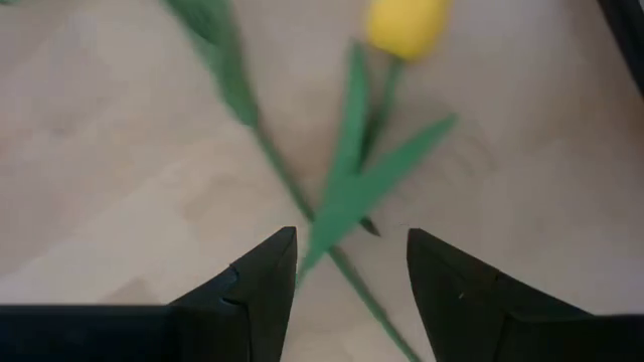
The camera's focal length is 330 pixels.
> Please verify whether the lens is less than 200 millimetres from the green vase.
no green vase in this image
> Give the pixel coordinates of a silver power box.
no silver power box visible
